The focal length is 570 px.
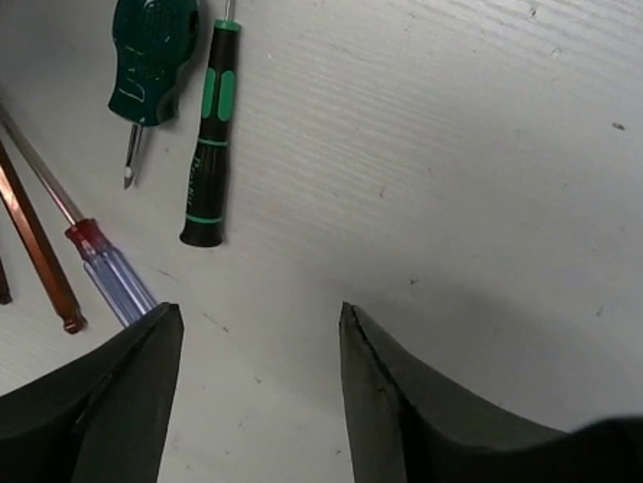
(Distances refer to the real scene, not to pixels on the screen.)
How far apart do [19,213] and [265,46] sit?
16.0 centimetres

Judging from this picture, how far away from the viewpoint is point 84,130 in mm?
270

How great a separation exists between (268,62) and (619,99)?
0.441 feet

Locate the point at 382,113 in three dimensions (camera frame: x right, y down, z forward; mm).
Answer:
(24, -52, 233)

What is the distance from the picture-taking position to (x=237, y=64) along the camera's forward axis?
0.790 ft

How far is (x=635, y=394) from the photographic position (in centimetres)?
24.2

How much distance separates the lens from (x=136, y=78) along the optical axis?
0.229 metres

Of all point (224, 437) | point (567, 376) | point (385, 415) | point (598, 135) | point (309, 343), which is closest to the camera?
point (385, 415)

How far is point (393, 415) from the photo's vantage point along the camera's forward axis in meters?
0.081

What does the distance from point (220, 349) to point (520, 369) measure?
14.4 centimetres

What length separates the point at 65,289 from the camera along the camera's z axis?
30.0 cm

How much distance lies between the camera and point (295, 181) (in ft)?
0.823

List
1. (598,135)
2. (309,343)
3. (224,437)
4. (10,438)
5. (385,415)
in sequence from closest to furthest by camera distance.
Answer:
(10,438), (385,415), (598,135), (309,343), (224,437)

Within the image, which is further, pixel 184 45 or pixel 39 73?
pixel 39 73

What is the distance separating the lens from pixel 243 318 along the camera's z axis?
280 millimetres

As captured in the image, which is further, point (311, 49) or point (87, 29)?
point (87, 29)

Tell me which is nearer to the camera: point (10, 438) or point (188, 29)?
point (10, 438)

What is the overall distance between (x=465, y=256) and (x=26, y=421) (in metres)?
0.199

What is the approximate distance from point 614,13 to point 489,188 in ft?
0.240

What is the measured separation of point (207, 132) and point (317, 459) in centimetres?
17.6

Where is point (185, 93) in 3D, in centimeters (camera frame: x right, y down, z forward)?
(-6.1, -6.6, 25.1)

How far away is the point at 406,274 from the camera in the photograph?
0.251 metres

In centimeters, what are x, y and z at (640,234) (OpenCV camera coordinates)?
(12.2, -0.2, 22.3)
